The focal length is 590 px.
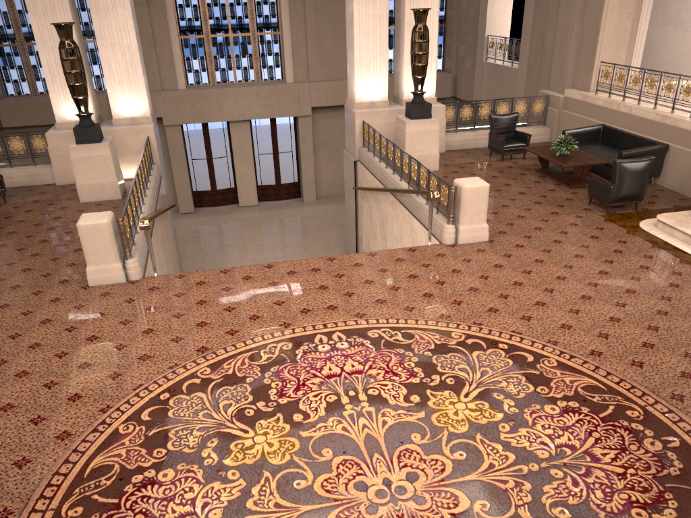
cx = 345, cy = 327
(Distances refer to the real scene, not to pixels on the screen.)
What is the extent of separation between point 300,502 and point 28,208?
8.56 m

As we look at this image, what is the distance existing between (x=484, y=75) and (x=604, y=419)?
14.8m

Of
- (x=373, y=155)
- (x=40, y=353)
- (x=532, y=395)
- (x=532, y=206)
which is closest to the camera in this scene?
(x=532, y=395)

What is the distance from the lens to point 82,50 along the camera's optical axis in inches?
433

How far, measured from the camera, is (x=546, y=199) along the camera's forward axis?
982cm

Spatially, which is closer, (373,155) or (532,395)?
(532,395)

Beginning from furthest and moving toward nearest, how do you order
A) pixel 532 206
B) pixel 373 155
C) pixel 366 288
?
pixel 373 155, pixel 532 206, pixel 366 288

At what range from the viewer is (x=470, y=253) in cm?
796

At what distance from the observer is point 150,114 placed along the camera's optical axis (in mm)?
11478

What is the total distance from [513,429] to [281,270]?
3907 millimetres

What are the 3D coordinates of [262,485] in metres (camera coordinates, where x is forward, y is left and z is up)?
(4.34, 0.60, -1.15)

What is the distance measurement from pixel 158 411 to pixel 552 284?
15.3 ft

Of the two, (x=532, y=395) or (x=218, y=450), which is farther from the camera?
(x=532, y=395)

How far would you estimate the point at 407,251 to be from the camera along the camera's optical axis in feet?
26.5

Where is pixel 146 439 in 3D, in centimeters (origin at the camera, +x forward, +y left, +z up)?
(482, 161, -91)

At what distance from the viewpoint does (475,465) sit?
4459mm

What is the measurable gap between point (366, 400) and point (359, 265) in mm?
2912

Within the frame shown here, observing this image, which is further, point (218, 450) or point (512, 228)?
point (512, 228)

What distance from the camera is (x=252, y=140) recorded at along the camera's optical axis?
61.8ft

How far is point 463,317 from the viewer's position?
6.43 meters

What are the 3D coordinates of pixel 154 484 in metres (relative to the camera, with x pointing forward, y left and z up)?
(4.38, 1.41, -1.16)

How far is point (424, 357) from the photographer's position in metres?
5.77

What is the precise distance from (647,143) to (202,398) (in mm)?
9095
